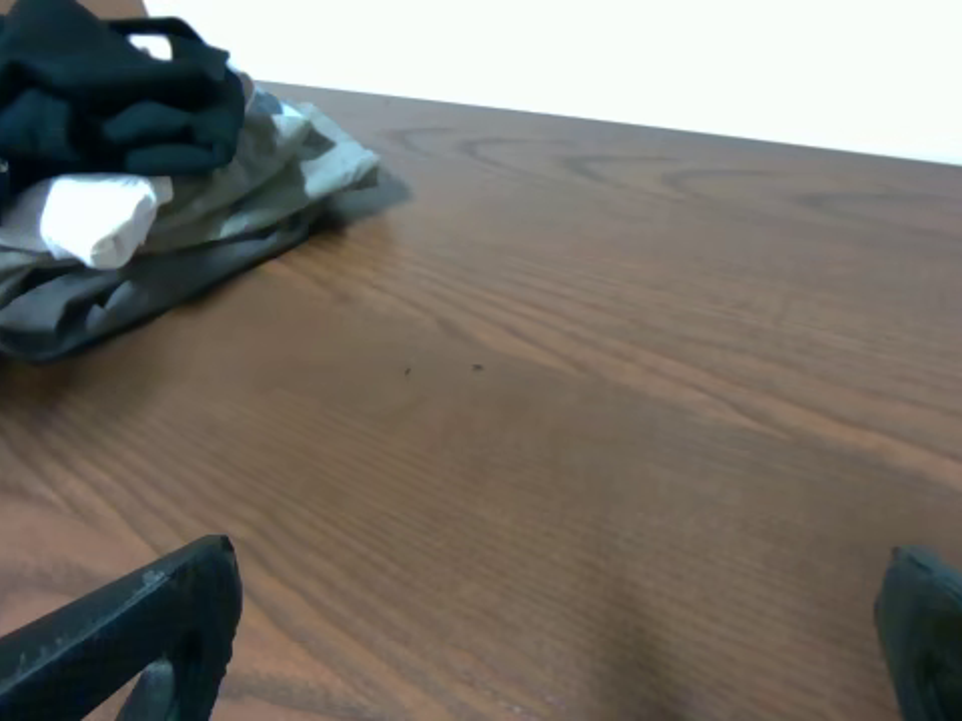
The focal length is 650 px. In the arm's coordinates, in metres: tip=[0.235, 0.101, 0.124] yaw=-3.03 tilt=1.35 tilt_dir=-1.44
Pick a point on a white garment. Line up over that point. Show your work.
White garment: at (81, 217)
Where the gripper would land: below the picture
Gap right in the picture ~ -0.271 m
Gap up in the picture ~ 0.274 m
Picture right, in the arm's axes = (cos(yaw), sin(yaw)) = (cos(-3.03), sin(-3.03)) = (-0.994, -0.111)
Picture up, in the arm's axes = (-sin(yaw), cos(yaw)) = (0.111, -0.994)
Move = gap right * picture right + gap up * picture up = -0.271 * (-0.994, -0.111) + 0.274 * (0.111, -0.994) = (0.300, -0.242) m
Target = tip + move = (0.235, 0.101) + (0.300, -0.242) = (0.535, -0.141) m
Distance to move = sqrt(0.300**2 + (-0.242)**2) = 0.385 m
Lined up to begin with (within 0.02 m)? 0.385 >= 0.02, so no
